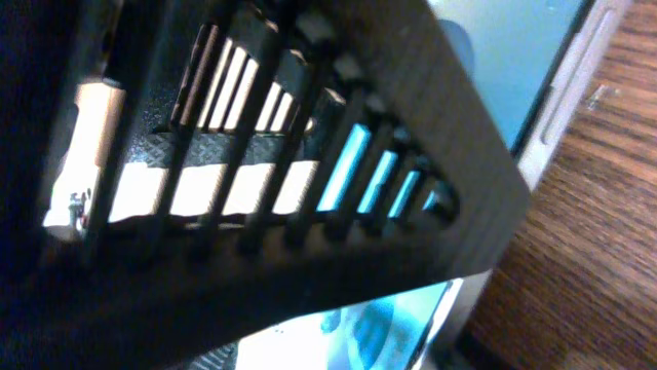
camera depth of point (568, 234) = 7.1 cm.
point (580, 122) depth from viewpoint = 7.0 cm.
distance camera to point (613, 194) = 6.5 cm.
